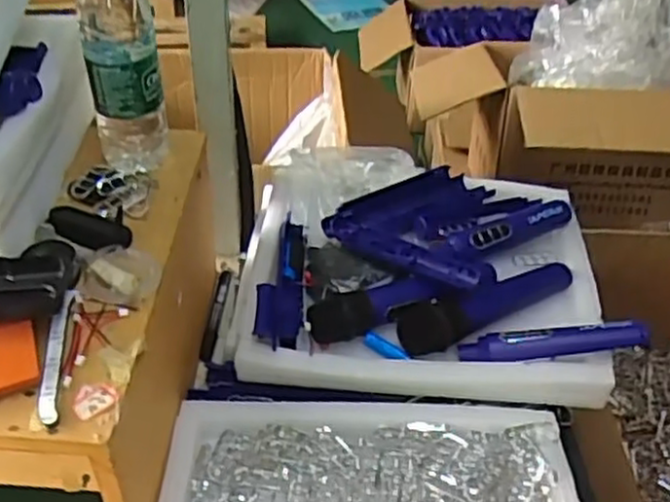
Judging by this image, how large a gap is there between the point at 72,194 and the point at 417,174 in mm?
394

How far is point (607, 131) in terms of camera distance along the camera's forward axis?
1.354m

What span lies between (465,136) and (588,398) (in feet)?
4.166

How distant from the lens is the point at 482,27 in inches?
102.67

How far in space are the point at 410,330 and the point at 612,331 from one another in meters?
0.187

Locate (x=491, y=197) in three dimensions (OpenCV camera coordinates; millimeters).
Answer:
(184, -64, 869)

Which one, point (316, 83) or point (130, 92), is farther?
point (316, 83)

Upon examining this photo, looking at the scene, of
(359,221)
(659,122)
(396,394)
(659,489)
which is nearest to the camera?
(396,394)

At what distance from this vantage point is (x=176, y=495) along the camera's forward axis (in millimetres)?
629

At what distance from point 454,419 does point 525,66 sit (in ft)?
3.741

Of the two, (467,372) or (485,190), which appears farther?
(485,190)

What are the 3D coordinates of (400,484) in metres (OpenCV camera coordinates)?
(0.057, 0.204, 0.646)

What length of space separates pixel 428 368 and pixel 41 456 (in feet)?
1.169

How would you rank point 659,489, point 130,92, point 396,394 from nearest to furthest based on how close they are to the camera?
point 130,92, point 396,394, point 659,489

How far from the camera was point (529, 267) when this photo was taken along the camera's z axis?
0.809 meters

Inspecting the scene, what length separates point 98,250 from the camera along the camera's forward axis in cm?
60.5

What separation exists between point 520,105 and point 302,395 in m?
0.868

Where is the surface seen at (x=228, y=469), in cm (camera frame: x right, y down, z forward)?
(-9.6, 19.5, 65.4)

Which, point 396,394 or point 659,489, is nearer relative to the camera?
point 396,394

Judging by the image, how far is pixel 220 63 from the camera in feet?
2.546

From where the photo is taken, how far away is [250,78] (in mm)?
1478

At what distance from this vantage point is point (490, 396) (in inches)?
28.11

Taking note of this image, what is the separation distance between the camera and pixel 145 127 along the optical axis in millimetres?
721
